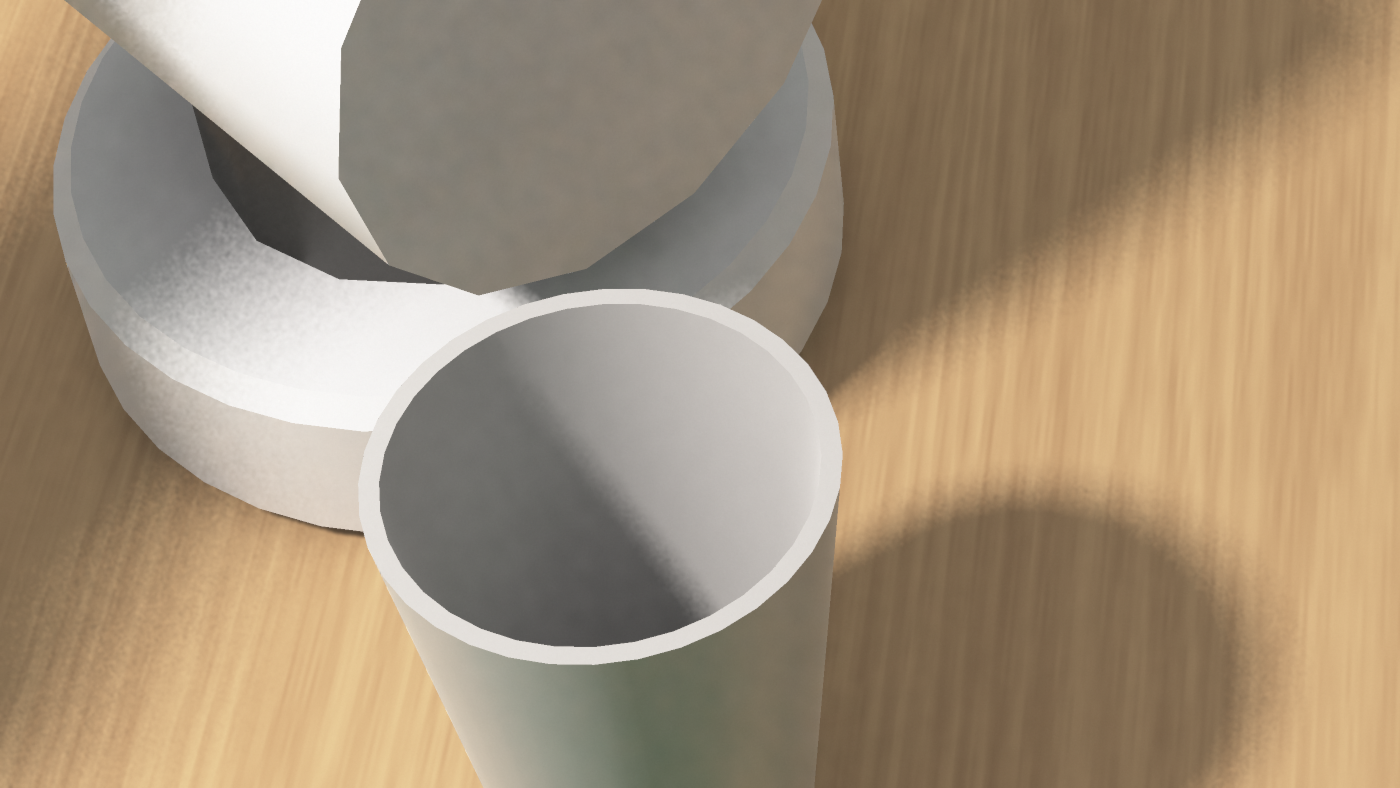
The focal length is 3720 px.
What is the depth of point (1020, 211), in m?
0.666
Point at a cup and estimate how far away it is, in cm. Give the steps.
Pixel: (612, 537)
Edges: (365, 538), (835, 538)
Span in pixels = 835 - 365 = 470 px
Physical span ~ 6.6 cm
Depth = focal length * physical span / span in pixels = 3720 * 6.6 / 470 = 52.2 cm
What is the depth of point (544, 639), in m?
0.584
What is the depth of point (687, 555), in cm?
57.9
